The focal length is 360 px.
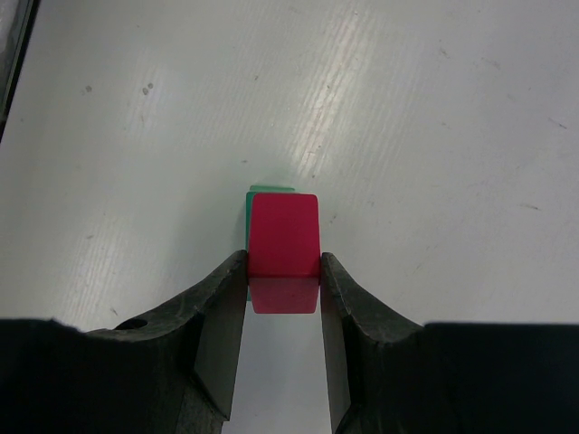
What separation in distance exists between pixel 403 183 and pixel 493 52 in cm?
11.4

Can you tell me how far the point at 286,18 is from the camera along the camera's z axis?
244 millimetres

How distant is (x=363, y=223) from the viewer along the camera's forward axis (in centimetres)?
26.5

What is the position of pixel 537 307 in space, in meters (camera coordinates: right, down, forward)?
(0.193, 0.075, 0.281)

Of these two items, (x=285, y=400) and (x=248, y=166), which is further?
(x=285, y=400)

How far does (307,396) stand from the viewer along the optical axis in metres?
0.281

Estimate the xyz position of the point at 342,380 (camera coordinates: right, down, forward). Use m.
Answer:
(0.009, 0.034, 0.072)

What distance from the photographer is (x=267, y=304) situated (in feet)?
0.535

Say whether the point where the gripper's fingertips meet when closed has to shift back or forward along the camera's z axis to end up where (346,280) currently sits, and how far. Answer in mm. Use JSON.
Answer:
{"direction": "back", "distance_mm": 41}

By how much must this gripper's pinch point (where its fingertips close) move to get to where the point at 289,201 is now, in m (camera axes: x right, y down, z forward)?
(0.002, -0.025, 0.007)

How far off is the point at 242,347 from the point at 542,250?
0.808 ft

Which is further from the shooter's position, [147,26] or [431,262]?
[431,262]

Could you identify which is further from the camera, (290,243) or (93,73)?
(93,73)

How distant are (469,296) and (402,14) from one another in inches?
8.50

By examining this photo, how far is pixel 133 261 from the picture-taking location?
0.260 metres

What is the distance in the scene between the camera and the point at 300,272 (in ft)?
0.452

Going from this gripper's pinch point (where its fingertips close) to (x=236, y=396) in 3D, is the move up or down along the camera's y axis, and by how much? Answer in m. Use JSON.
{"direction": "down", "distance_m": 0.124}

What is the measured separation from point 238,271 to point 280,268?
0.020m

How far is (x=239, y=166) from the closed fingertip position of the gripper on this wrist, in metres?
0.124

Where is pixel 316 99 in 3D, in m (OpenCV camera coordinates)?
(0.013, -0.081, 0.252)

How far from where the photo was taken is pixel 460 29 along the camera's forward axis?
0.251m

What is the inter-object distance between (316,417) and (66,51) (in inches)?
12.88

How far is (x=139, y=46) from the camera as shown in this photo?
24.2cm

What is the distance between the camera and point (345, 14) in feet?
0.806
